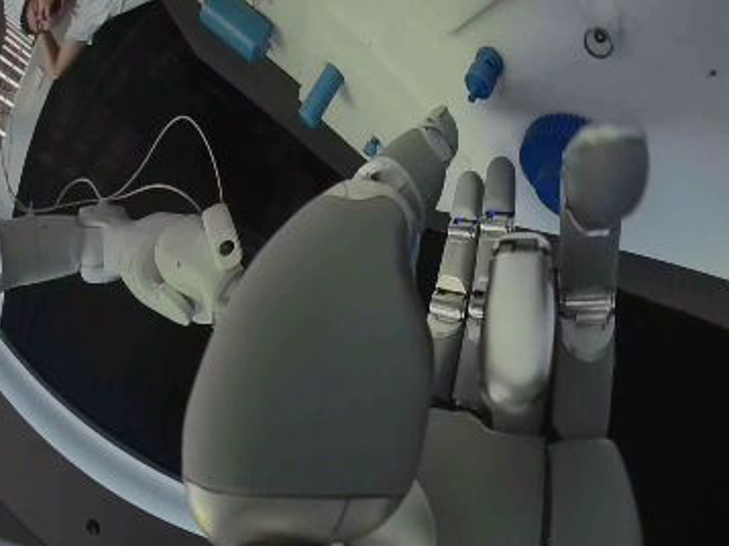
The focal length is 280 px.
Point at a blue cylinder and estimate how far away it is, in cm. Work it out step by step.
Position in the image: (320, 96)
Endpoints: (304, 123), (336, 72)
Size in the image = √((336 - 304)² + (123 - 72)²) = 60 px
Real size ≈ 3.8 cm
Depth = focal length × real size / size in the image = 280 × 3.8 / 60 = 17.7 cm
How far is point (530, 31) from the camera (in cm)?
8.9
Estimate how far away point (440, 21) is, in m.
0.106
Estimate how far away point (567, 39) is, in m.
0.081
